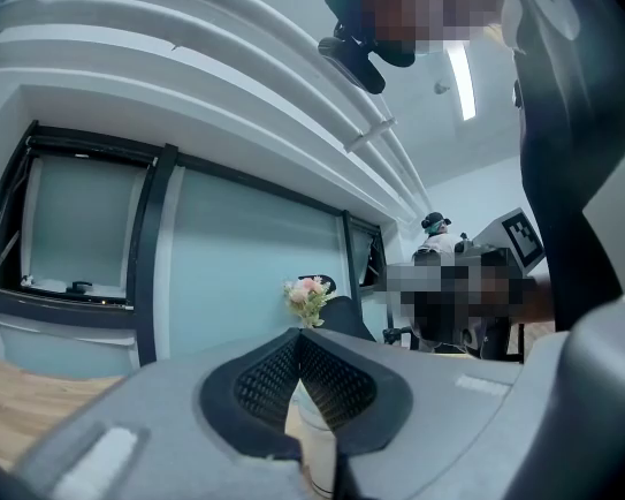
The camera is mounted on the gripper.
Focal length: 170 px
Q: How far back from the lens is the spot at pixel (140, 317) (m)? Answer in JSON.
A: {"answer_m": 0.495}
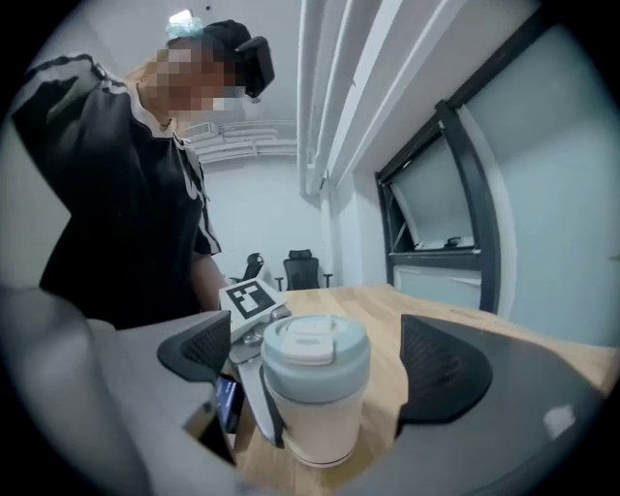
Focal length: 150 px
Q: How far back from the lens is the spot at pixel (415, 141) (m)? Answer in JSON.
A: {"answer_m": 0.774}
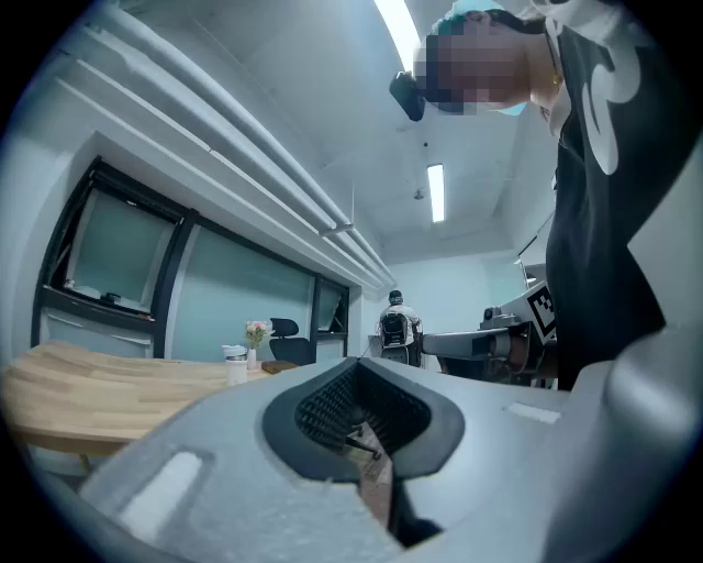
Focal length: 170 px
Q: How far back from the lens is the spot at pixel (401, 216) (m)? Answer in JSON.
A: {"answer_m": 3.187}
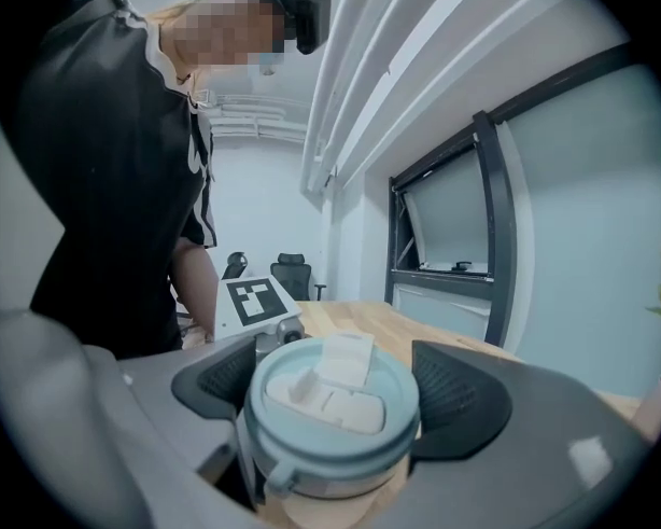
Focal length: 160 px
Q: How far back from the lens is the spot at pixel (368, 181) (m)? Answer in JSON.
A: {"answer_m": 1.317}
